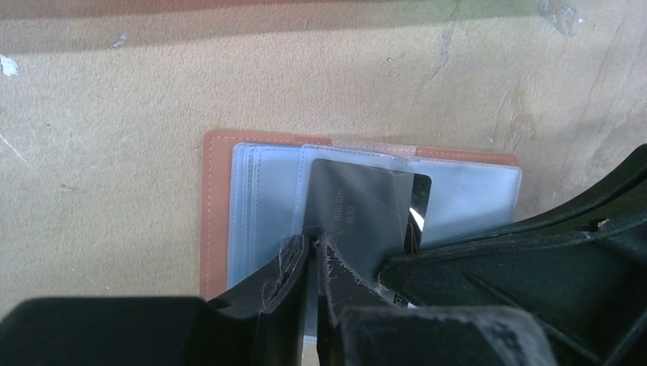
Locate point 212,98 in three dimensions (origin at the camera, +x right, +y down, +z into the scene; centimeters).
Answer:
(-4.9, -3.7, 13.9)

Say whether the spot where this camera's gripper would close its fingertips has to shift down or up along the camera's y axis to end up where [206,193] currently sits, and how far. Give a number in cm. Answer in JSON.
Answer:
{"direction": "up", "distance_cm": 2.2}

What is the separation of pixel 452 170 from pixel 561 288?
0.064 metres

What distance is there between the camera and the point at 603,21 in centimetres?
20.5

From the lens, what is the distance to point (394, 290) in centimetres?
15.0

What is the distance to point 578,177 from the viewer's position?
8.77 inches

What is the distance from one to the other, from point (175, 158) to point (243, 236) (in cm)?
4.5

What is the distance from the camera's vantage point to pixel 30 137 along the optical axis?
12.1 cm

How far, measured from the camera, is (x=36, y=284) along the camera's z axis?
0.426 ft

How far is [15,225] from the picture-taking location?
12.4cm

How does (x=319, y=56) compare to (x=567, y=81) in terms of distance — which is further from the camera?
(x=567, y=81)

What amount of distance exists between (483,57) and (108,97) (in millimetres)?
184

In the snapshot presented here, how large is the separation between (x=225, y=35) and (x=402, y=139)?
9.8cm

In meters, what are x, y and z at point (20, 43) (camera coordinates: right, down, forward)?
(-0.109, -0.051, 0.116)

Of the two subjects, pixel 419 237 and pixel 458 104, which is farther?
pixel 458 104

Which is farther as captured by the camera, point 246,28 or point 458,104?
point 458,104

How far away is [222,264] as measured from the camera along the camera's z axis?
153 millimetres

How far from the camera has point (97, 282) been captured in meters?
0.137

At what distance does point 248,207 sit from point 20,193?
8.5 cm

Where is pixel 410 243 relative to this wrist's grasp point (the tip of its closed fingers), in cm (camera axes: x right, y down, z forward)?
(4.6, 0.2, 0.7)

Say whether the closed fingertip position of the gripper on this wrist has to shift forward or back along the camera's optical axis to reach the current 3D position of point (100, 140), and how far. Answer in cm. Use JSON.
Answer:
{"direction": "back", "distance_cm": 2.0}

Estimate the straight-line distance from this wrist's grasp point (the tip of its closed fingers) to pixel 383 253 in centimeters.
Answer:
3.5

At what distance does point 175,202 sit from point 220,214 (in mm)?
20

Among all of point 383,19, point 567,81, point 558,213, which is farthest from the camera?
point 567,81

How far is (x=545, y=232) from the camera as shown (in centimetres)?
12.3

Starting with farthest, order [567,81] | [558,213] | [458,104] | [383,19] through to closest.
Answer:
[567,81], [458,104], [383,19], [558,213]

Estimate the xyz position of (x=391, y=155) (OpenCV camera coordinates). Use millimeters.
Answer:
(30, -15, 157)
